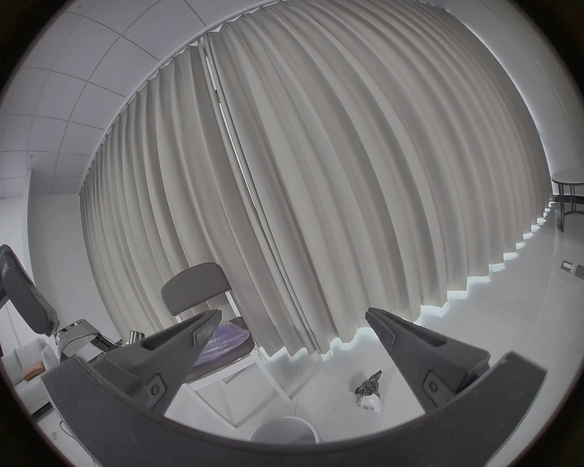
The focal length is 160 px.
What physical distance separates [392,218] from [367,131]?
411 mm

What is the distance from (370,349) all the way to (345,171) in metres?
0.973

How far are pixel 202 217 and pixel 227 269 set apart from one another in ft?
1.126

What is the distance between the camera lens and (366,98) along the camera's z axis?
55.7cm

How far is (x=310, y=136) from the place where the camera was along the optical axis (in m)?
0.684

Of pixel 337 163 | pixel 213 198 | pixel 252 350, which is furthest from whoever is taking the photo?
pixel 213 198

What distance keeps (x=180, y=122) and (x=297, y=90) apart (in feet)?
2.666

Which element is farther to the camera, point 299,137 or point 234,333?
point 299,137

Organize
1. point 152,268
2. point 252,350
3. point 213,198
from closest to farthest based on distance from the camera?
point 252,350 < point 213,198 < point 152,268

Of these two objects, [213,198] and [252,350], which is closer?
[252,350]

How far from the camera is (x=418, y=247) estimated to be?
64.5cm

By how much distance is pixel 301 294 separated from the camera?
0.785 meters

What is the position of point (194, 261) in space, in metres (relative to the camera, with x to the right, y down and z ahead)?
(-0.626, 0.177, 0.913)

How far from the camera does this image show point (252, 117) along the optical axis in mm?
737

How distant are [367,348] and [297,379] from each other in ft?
1.462

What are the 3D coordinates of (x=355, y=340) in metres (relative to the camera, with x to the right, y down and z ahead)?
(0.404, 0.675, 0.838)

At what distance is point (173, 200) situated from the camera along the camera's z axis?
88.4cm

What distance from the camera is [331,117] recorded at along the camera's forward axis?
2.093 feet

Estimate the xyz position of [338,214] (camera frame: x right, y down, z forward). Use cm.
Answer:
(22.5, -9.6, 73.2)

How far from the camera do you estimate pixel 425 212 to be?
577mm

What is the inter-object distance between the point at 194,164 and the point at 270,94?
1.997 ft

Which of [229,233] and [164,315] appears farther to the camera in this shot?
[164,315]

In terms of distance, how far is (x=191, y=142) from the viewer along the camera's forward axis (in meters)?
0.813
